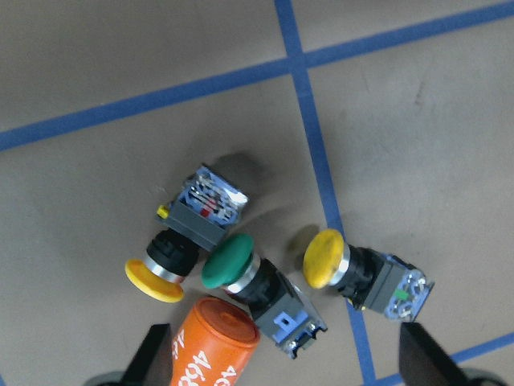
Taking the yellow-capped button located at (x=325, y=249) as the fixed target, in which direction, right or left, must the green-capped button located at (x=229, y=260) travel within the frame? right
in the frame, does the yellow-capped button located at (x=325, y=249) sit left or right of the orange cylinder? right
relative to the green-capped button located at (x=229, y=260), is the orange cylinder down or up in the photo down
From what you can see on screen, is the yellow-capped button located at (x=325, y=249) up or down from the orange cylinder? up
